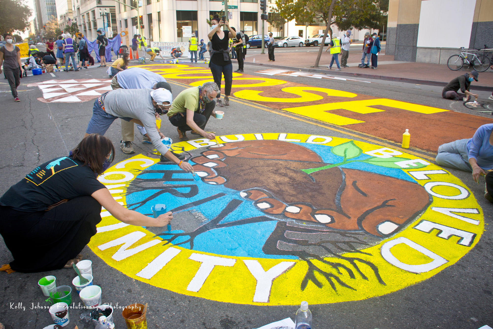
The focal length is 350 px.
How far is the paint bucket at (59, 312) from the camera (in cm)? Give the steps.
Edges: (62, 302), (62, 326)
Physical span ≈ 15.5 cm
Span in the image = 326 - 302 = 24 px
Distance from the camera = focal length · physical span / span in the image = 350 · 15.5 / 24 = 226.0 cm
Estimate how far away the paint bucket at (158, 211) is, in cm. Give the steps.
Edges: (152, 211), (166, 207)
Physical span ≈ 13.7 cm
Span in the image = √((166 - 152)² + (211 - 207)²) = 15 px
Distance from the camera = focal length · physical span / span in the image = 350 · 13.7 / 15 = 319.7 cm
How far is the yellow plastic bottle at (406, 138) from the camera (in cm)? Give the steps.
Edges: (407, 128), (405, 148)
Physical span ≈ 31.5 cm
Span in the image = √((407 - 405)² + (148 - 128)²) = 20 px
Distance from the camera = focal length · physical span / span in the image = 350 · 31.5 / 20 = 551.2 cm
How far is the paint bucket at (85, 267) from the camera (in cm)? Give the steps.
Edges: (75, 265), (91, 265)
Physical span ≈ 11.9 cm
Span in the image = 91 - 75 = 16 px
Distance from the camera = focal length · physical span / span in the image = 350 · 11.9 / 16 = 260.3 cm
